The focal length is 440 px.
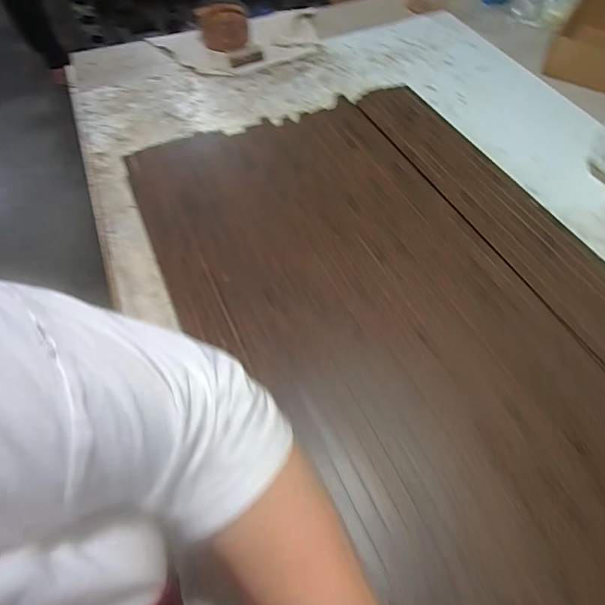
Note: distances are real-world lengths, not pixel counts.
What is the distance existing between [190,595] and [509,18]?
3.881 feet

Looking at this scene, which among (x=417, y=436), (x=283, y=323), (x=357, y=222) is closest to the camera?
(x=417, y=436)

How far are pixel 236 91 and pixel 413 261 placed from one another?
1.743 ft

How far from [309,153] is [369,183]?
105 millimetres

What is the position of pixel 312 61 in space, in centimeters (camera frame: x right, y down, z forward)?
(2.2, -51.3, 86.3)

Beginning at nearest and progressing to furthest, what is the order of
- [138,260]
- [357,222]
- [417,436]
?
[417,436], [357,222], [138,260]

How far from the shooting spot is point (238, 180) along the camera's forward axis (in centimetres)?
61.1

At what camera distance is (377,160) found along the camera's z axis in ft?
2.045

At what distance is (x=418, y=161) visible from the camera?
2.014 feet

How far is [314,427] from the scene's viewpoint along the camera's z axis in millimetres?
427

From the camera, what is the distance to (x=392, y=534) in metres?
0.387

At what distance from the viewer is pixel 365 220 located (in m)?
0.556

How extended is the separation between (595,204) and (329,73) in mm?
550

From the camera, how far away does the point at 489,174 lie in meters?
0.604

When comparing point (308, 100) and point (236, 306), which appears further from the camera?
point (308, 100)

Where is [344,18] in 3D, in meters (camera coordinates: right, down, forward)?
(0.104, -0.714, 0.997)

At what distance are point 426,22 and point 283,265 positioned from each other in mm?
797

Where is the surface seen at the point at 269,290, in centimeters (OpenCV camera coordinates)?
(-3.6, -1.8, 51.1)

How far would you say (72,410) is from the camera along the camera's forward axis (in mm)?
195

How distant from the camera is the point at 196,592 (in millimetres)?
425

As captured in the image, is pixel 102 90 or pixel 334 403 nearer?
pixel 334 403

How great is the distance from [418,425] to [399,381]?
4.4 centimetres
